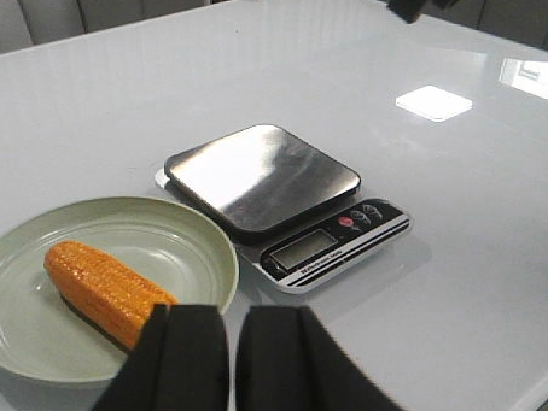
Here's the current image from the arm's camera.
Prompt: Give me the depth of pixel x=109, y=403. Tell me briefly.
Response: About 80 mm.

Prompt: Please estimate how far pixel x=291, y=375 lies from pixel x=314, y=235. Tell me briefly.
Response: It's about 390 mm.

Prompt: Is pixel x=355, y=50 nearer than 500 mm to the camera or not? True or false?
Response: False

Prompt: Please identify which of pixel x=180, y=392 and pixel x=314, y=235 is nearest the camera. Tell me briefly.
Response: Pixel x=180, y=392, by the look of it.

Prompt: Depth-wise, pixel x=446, y=246 or pixel x=292, y=354: which comes first? Tell me briefly.
Response: Closer: pixel x=292, y=354

